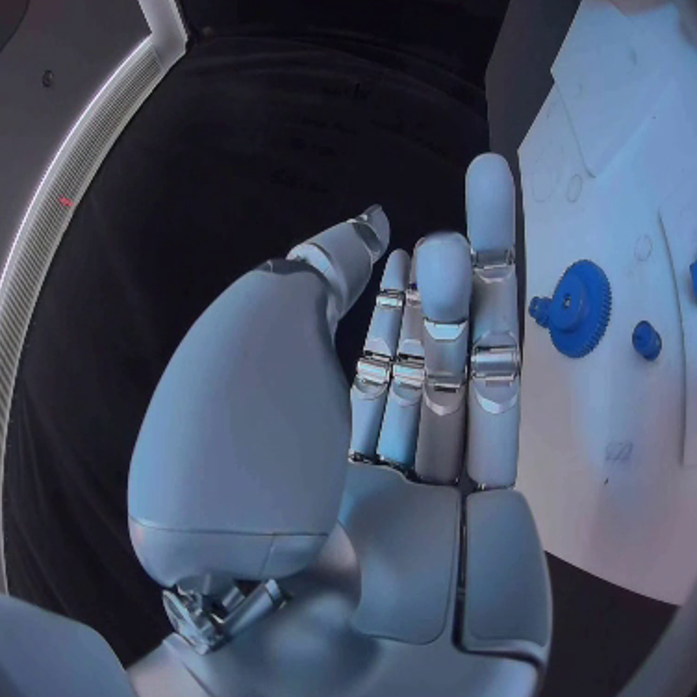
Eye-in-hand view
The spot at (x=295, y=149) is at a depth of 0.67 m.
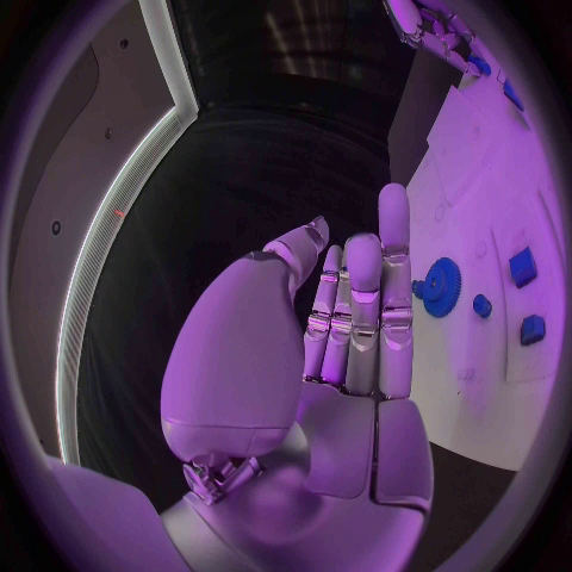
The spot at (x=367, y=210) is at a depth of 0.69 m.
